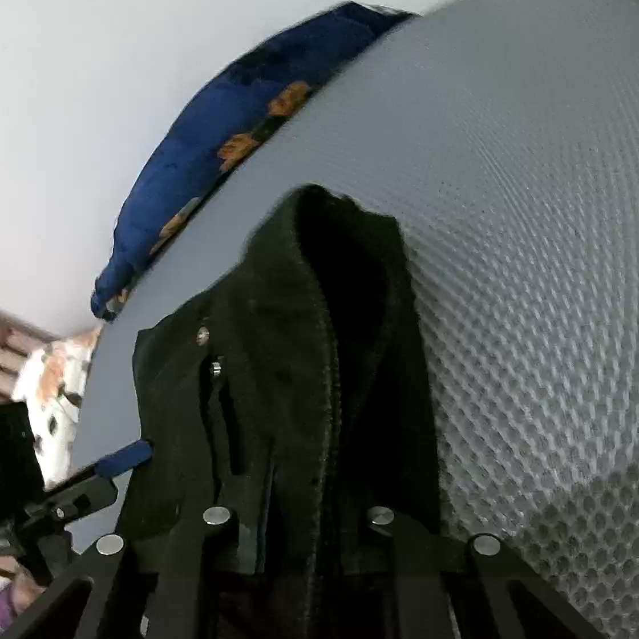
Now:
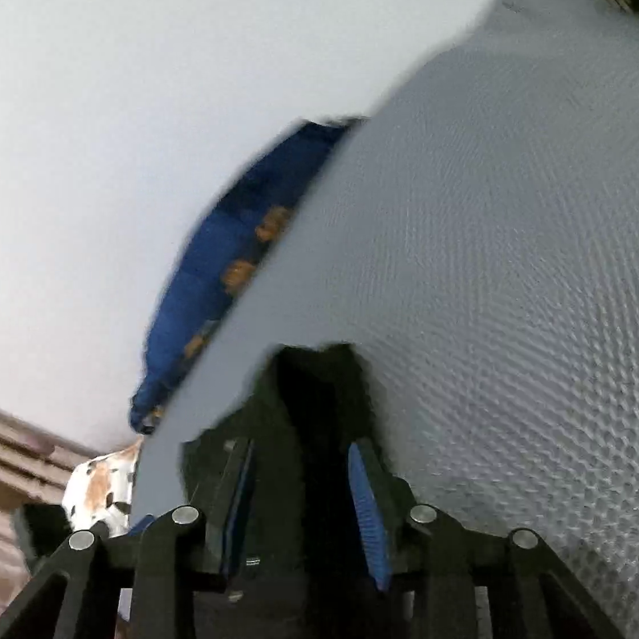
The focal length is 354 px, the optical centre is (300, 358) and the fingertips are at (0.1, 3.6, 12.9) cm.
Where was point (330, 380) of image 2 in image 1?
[377, 256]
